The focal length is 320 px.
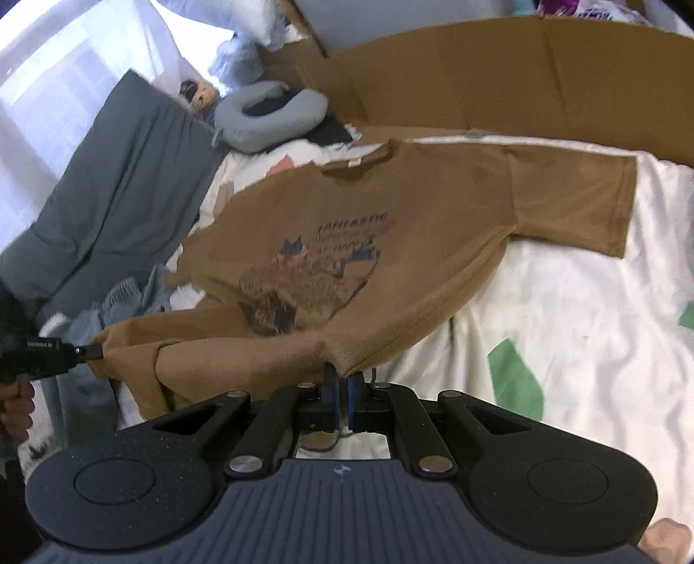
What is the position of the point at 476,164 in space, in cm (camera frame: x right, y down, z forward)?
(18.9, -19.0, 41.3)

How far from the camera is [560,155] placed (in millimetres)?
344

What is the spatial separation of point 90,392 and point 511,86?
2.899 feet

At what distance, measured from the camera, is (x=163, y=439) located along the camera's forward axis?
0.059 metres

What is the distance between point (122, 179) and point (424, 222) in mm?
726

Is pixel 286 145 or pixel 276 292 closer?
pixel 276 292

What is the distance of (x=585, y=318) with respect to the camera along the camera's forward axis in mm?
229

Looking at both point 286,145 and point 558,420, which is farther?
point 286,145

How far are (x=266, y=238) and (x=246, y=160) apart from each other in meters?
0.323

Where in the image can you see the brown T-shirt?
[360, 243]

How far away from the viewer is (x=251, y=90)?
732 mm

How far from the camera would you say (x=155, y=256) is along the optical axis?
28.45 inches

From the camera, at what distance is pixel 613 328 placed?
8.14 inches

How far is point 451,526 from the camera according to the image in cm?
4.0

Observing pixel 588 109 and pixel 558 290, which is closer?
pixel 558 290

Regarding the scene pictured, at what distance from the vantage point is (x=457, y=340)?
0.284 m

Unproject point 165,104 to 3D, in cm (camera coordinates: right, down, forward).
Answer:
(-48.1, -51.2, 65.5)

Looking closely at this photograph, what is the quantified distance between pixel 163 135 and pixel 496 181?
0.774 meters
